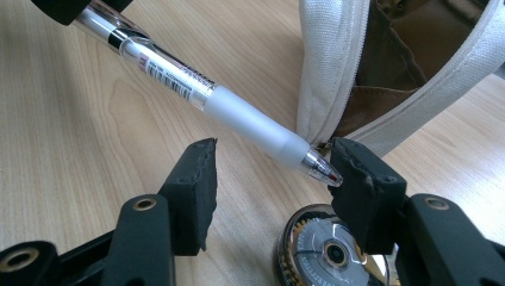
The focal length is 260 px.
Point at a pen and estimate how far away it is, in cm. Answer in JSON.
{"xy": [100, 20], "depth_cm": 9.5}
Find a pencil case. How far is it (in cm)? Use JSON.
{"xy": [400, 54], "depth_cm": 17.1}
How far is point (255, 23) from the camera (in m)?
0.30
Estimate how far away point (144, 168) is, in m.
0.14
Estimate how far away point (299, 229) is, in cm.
11.5
